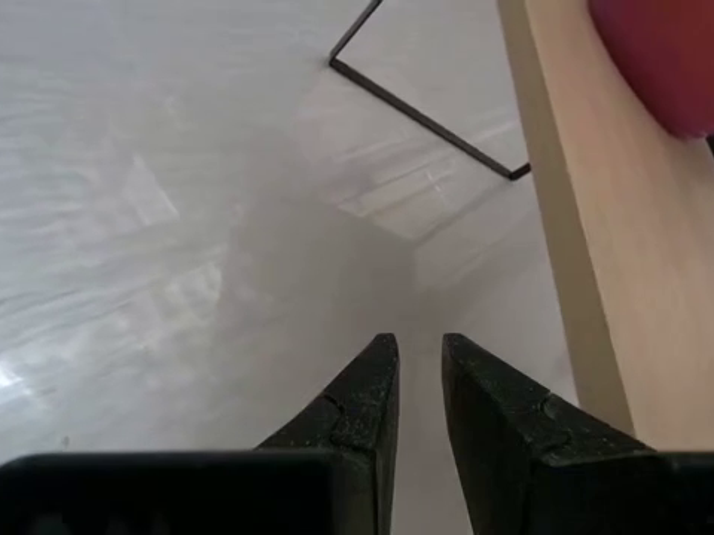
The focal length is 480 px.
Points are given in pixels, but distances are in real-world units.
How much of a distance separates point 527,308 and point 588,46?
20.2cm

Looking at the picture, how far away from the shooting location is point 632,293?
0.132m

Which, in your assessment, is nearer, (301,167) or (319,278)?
(319,278)

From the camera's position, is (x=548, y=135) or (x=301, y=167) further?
(x=301, y=167)

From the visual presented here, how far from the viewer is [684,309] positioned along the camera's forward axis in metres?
0.151

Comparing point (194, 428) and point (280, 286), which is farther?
point (280, 286)

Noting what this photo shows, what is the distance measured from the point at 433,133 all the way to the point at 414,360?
0.649 ft

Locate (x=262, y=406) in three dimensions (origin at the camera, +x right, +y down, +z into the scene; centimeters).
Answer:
(-4.0, 6.0, 20.9)

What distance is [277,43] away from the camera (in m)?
0.312

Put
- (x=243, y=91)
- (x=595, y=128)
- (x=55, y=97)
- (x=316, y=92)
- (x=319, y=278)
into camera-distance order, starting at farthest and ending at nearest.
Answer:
(x=316, y=92) > (x=243, y=91) > (x=319, y=278) > (x=55, y=97) > (x=595, y=128)

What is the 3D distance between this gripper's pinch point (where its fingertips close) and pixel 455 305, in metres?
0.212

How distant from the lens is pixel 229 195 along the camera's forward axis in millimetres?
243

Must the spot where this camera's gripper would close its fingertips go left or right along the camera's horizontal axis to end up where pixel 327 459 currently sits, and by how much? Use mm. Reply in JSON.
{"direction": "left", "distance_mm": 17}

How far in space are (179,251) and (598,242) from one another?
0.168 meters

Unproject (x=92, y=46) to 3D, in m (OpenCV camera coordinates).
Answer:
(-0.124, -0.104, 0.231)

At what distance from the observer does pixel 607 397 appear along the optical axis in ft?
0.362

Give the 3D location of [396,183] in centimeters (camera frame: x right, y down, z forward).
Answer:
(2.7, -5.7, 33.0)

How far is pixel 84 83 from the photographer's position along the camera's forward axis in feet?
0.723

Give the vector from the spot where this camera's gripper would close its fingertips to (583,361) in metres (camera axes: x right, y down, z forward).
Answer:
(0.042, 0.004, 0.009)

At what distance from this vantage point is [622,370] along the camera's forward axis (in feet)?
0.365

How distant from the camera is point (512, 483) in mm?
65

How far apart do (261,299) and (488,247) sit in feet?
0.666

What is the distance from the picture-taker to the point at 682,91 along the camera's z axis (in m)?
0.213

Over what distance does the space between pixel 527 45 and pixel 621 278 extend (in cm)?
9.6

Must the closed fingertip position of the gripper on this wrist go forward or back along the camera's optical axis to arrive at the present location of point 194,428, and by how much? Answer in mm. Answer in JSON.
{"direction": "forward", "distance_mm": 79}

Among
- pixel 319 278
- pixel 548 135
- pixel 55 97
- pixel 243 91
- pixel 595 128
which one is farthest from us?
pixel 243 91

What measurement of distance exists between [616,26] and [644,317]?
16.9 centimetres
